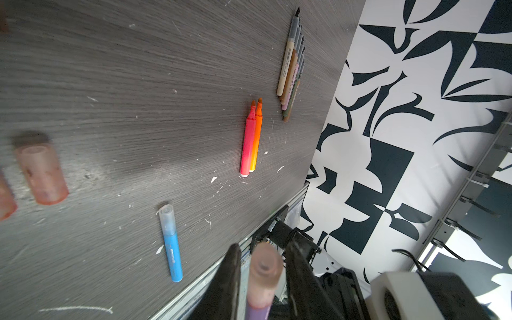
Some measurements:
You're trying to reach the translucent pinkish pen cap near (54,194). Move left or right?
left
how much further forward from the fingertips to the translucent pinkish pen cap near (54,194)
around 3.1 cm
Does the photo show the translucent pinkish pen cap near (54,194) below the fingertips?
no
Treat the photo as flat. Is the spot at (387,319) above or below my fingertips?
below
